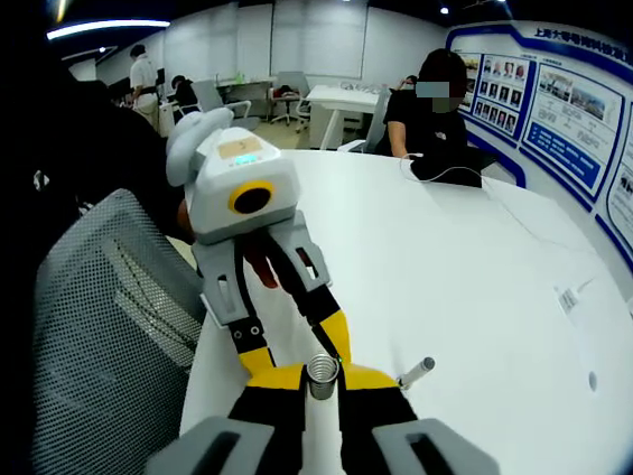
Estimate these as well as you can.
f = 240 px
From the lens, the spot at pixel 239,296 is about 14.7cm away.
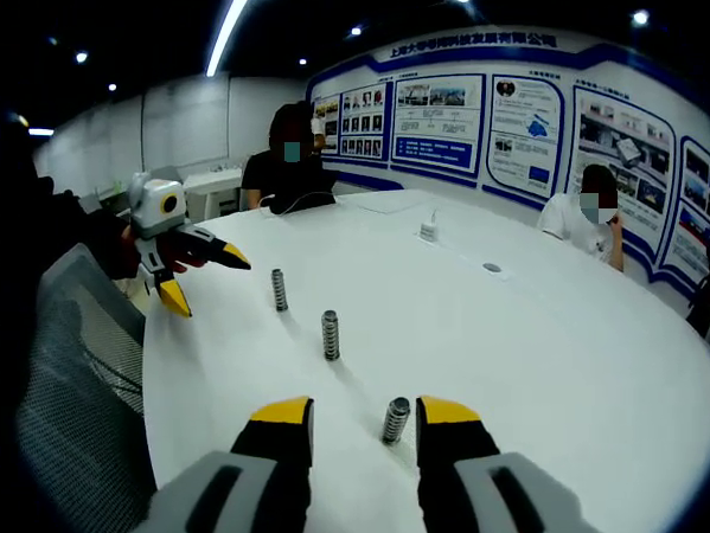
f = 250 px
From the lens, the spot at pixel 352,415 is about 18.6cm away.
